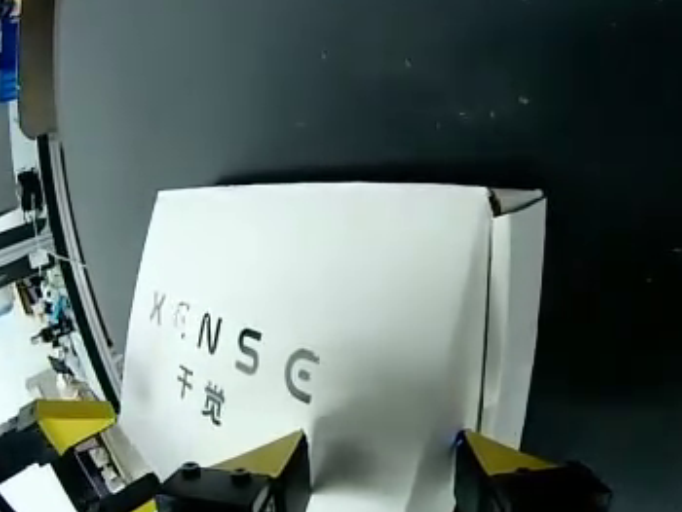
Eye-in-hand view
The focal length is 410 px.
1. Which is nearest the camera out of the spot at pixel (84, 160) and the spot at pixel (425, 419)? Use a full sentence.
Of the spot at pixel (84, 160) and the spot at pixel (425, 419), the shallower in depth is the spot at pixel (425, 419).
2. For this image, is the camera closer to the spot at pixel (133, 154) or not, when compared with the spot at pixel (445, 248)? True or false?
false
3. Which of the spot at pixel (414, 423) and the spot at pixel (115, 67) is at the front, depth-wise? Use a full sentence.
Of the spot at pixel (414, 423) and the spot at pixel (115, 67), nearest the camera position is the spot at pixel (414, 423).
